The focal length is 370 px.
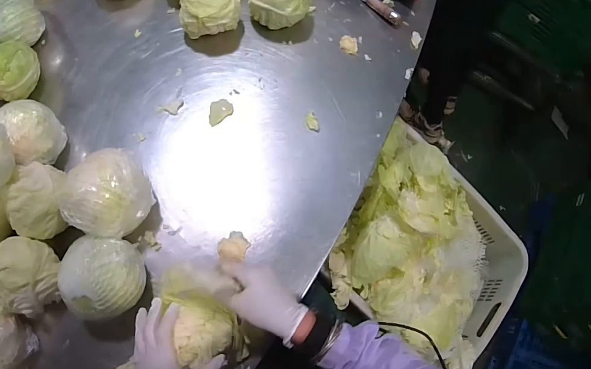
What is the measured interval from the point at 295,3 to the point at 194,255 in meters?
0.474

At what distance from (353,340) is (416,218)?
441mm

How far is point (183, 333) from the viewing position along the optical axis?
0.415m

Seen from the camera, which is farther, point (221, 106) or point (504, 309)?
point (504, 309)

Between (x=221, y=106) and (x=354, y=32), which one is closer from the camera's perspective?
(x=221, y=106)

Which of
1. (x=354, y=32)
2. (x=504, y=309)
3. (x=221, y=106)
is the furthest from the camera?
(x=504, y=309)

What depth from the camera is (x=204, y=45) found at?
0.675m

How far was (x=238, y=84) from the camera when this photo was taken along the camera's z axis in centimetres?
65.4

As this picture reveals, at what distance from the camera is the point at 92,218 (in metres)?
0.447

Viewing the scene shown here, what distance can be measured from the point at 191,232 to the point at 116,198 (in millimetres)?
144

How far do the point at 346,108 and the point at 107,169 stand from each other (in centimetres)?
42.4

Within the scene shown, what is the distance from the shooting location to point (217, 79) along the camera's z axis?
65.2 cm

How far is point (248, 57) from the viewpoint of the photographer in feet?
2.219

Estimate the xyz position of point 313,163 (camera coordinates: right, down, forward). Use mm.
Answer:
(30, -35, 632)

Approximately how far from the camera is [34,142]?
490 millimetres

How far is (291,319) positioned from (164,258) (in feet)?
0.793

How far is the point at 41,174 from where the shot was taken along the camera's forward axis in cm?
46.8

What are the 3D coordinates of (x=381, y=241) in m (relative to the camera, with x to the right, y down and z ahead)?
(0.183, 0.118, 0.755)

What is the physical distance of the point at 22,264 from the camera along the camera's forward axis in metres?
0.411

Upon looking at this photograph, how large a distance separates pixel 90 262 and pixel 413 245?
0.651 metres

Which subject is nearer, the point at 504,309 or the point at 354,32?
the point at 354,32

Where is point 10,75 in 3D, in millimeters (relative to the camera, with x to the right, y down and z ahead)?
(-508, -205, 505)

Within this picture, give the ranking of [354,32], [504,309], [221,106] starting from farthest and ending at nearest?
[504,309] → [354,32] → [221,106]
